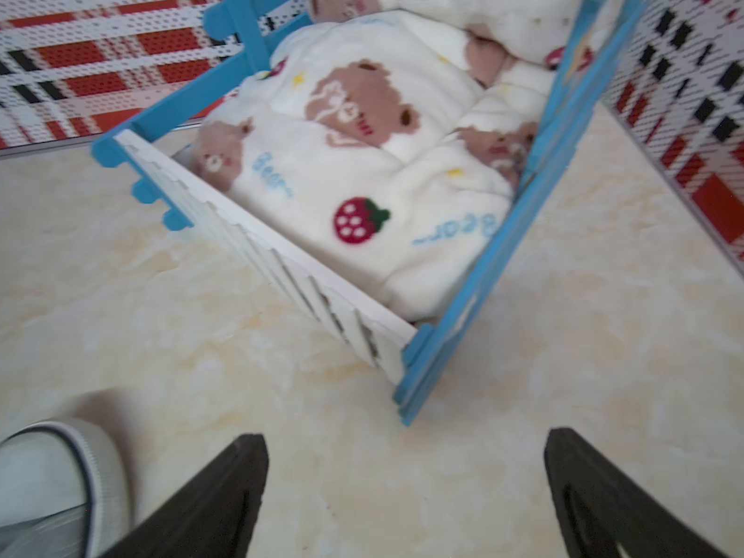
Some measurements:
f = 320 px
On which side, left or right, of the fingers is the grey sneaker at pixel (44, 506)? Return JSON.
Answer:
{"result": "left"}
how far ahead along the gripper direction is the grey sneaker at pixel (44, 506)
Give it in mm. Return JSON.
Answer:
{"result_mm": 42}
